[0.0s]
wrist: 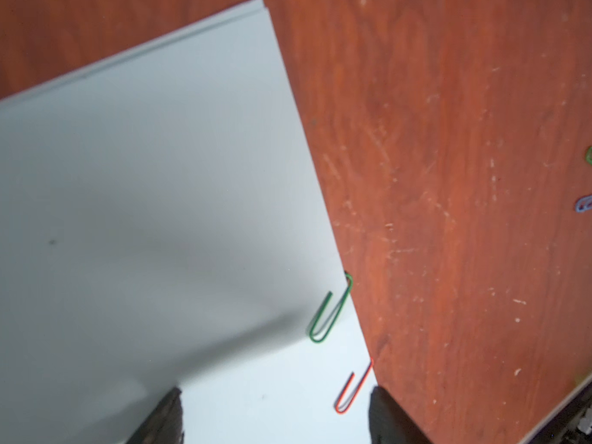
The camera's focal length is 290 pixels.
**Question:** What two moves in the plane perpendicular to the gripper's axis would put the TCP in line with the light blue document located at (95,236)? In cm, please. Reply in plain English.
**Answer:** The horizontal and vertical correction to target the light blue document located at (95,236) is 4.5 cm left and 5.6 cm up.

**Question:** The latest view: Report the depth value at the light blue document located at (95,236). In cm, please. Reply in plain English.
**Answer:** Measured from the camera, the light blue document located at (95,236) is 7.0 cm away.

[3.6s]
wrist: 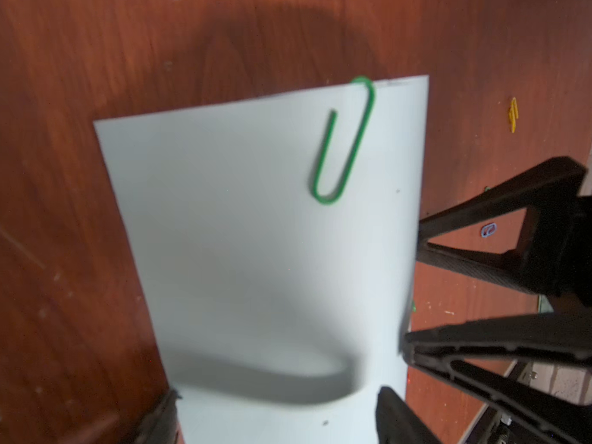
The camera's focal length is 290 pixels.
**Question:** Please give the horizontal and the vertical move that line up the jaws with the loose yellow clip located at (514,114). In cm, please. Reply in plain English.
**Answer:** Pointing the fingers straight at the loose yellow clip located at (514,114) calls for a shift of 18.1 cm right and 6.4 cm up.

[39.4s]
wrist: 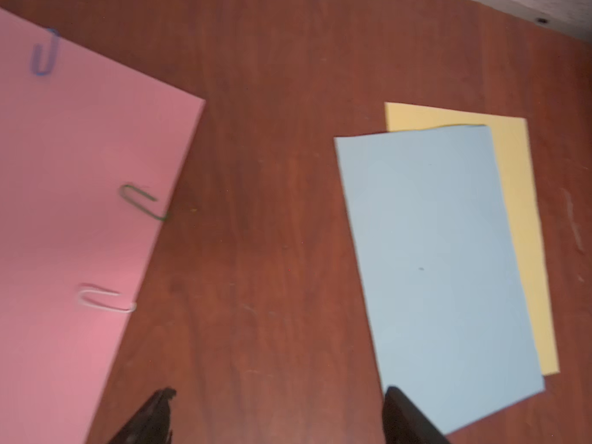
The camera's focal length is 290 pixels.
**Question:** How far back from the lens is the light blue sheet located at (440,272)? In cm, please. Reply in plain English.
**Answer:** The z-distance from the camera to the light blue sheet located at (440,272) is 22.5 cm.

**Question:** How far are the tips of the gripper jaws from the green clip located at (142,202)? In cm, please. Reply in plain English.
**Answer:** From the end effector fingertips to the green clip located at (142,202) it is 13.5 cm.

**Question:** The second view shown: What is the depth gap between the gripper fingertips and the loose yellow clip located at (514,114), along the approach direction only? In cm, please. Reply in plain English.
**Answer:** The along-axis distance from the fingertips to the loose yellow clip located at (514,114) works out to 17.5 cm.

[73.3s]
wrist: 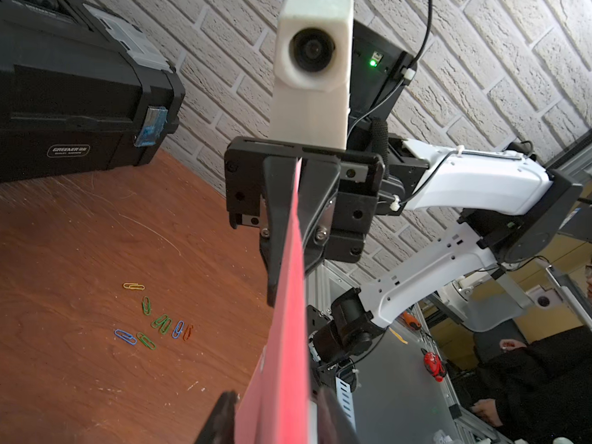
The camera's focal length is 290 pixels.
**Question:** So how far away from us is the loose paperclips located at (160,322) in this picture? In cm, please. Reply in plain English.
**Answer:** Relative to the camera, the loose paperclips located at (160,322) sit at a depth of 39.6 cm.

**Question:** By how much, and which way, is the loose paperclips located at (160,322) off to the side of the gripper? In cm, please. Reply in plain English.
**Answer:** Laterally, the loose paperclips located at (160,322) lie away from the gripper tips by 16.1 cm left.

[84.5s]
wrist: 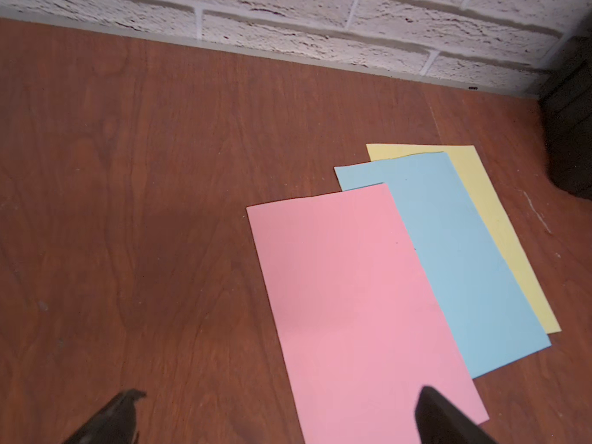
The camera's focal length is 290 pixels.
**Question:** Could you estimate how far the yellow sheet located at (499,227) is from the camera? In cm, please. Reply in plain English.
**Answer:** The camera sees the yellow sheet located at (499,227) at a depth of 31.6 cm.

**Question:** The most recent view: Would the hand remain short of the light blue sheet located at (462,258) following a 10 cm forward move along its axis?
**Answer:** Yes.

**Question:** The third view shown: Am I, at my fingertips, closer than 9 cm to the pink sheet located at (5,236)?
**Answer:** No.

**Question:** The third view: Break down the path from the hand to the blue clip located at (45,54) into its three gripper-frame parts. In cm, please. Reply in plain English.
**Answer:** In the tool frame, the blue clip located at (45,54) is offset from the fingertips by 13.8 cm left, 9.9 cm up and 13.7 cm forward.

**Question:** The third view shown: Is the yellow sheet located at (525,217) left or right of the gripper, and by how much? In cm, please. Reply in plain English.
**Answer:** For the fingers to line up with the yellow sheet located at (525,217), the hand should shift 21.6 cm right.

